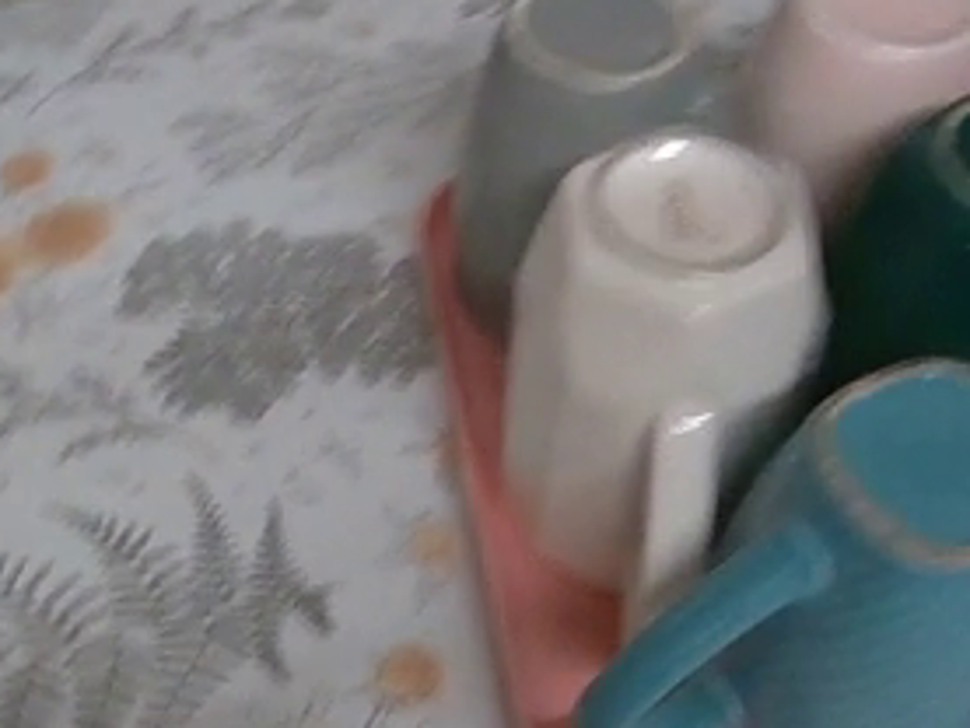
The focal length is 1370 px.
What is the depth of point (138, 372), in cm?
44.3
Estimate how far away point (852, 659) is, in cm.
29.3
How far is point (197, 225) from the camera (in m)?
0.482
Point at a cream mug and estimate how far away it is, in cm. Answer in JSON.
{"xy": [674, 281], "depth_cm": 30.8}
